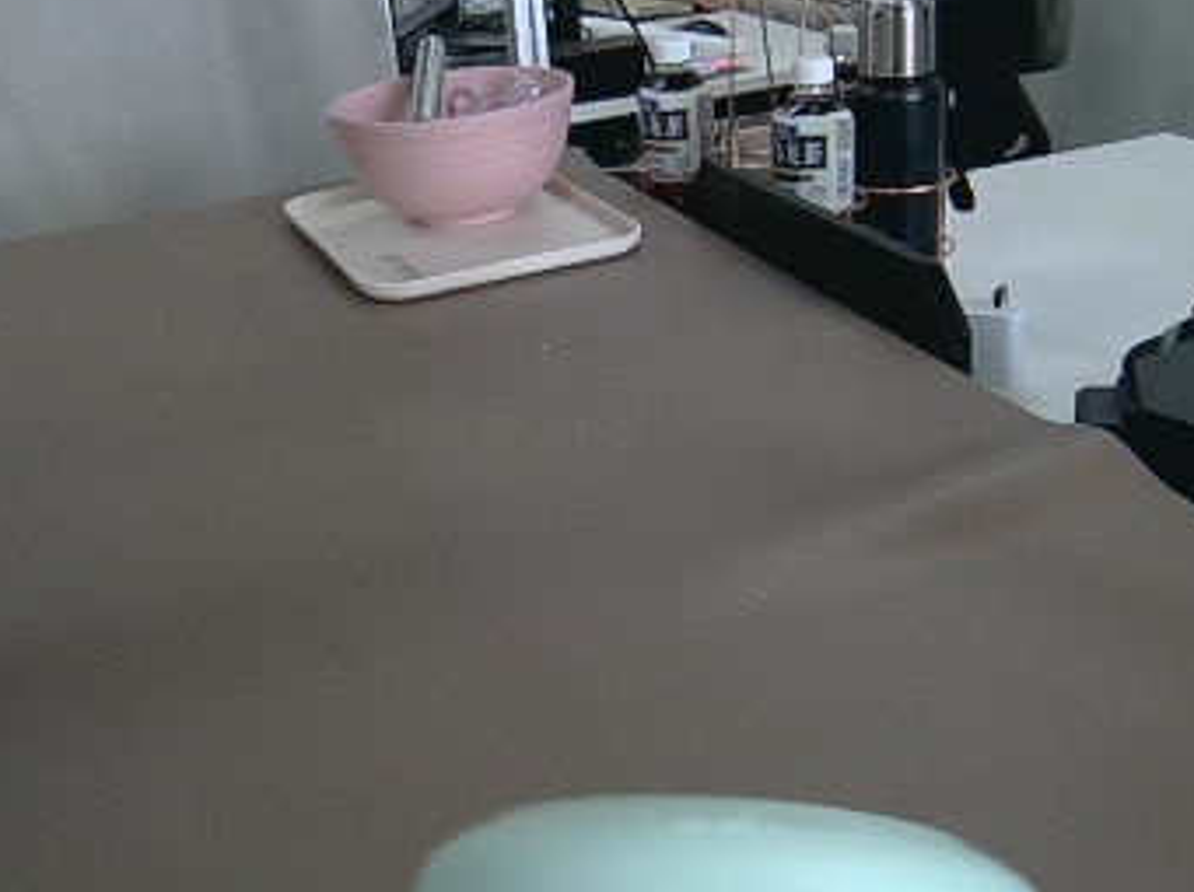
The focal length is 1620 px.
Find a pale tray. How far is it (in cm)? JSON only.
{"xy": [397, 260], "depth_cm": 121.6}
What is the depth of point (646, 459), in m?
0.860
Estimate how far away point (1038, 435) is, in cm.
83.3
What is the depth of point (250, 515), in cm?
84.6
